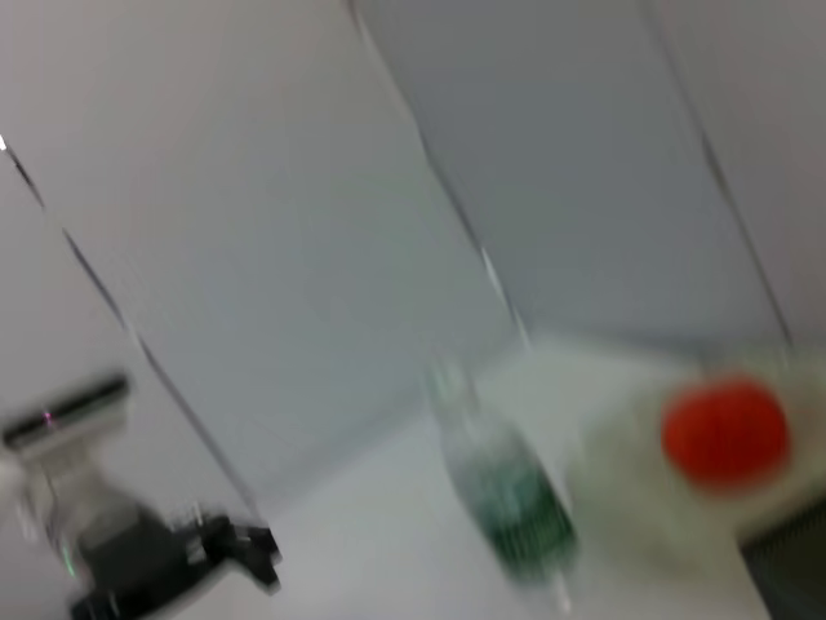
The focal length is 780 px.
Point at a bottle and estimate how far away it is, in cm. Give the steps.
Pixel: (500, 481)
Opposite edges: (459, 495), (529, 450)
Size in the image = sqrt((529 - 459)**2 + (495 - 450)**2) = 83 px
Real size ~ 5.6 cm
Depth = focal length * real size / size in the image = 780 * 5.6 / 83 = 52.6 cm
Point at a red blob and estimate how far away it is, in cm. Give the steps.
Pixel: (724, 429)
Opposite edges: (708, 384), (739, 482)
Size in the image = sqrt((739 - 708)**2 + (482 - 384)**2) = 103 px
Real size ~ 6.8 cm
Depth = focal length * real size / size in the image = 780 * 6.8 / 103 = 51.5 cm
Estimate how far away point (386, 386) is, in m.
0.96
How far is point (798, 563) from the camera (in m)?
0.35
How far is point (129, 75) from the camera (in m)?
0.81
